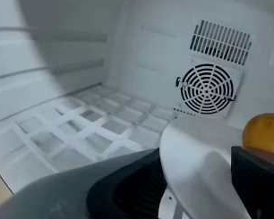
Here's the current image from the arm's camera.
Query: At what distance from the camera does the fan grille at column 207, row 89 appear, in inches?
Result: 6.3 inches
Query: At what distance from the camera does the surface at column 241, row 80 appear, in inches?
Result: 5.3 inches
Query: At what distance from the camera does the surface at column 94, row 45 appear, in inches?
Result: 7.4 inches
